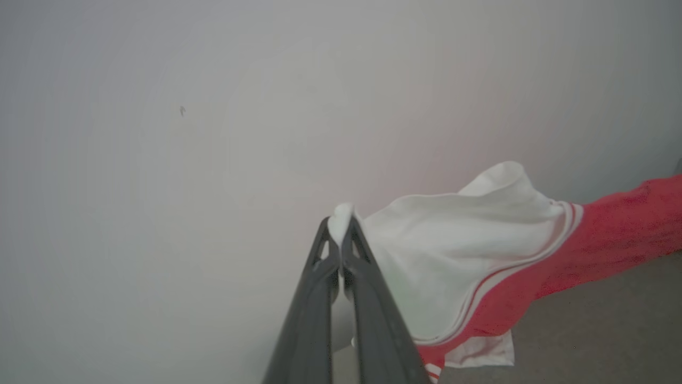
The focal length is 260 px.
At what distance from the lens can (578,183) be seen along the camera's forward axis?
387 mm

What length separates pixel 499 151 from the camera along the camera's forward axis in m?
0.355

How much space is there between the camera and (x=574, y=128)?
0.366 m
